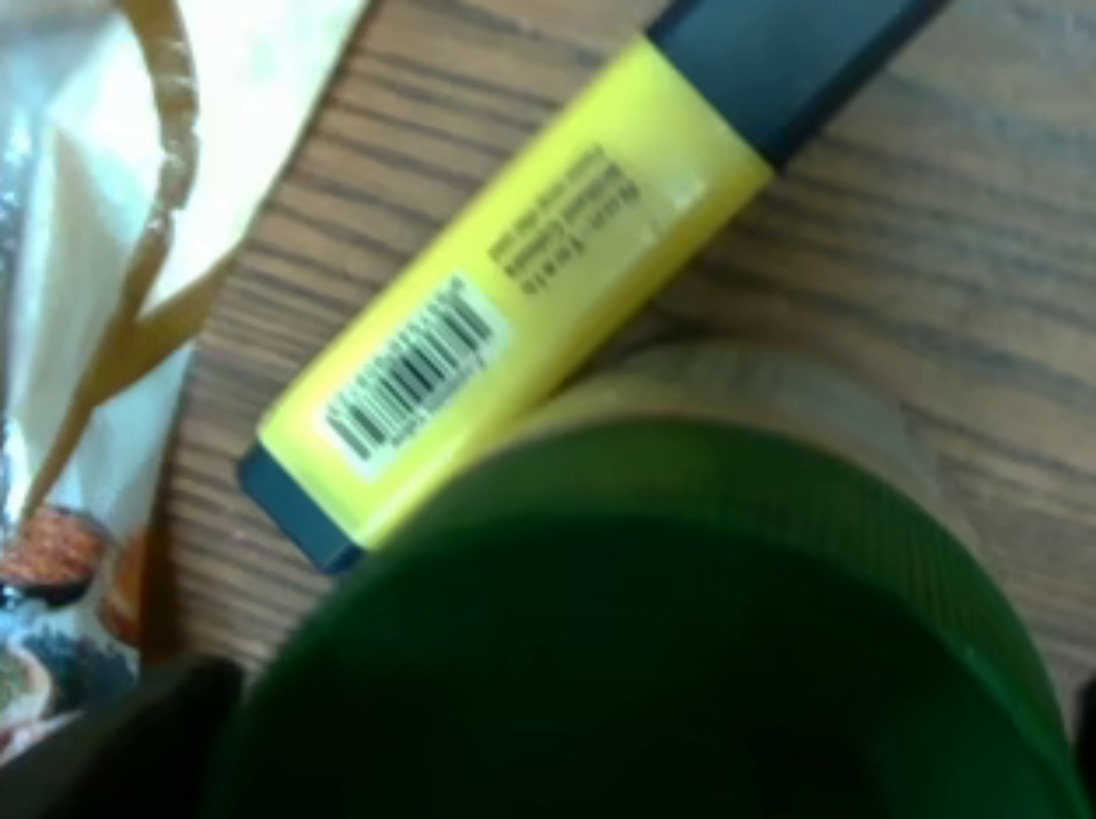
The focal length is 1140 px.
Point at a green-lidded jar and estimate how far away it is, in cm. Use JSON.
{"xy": [656, 708], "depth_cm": 7.4}
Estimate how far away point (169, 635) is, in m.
0.17
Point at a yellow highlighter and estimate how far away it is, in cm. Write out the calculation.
Position in the image: (670, 138)
Edges: (525, 147), (661, 283)
Span in the image = √((661 - 525)² + (283 - 147)²) = 192 px
Actual span ≈ 2.4 cm
Distance = focal length × actual span / span in the image = 1140 × 2.4 / 192 = 14.2 cm
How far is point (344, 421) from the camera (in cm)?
14.8
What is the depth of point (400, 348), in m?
0.15
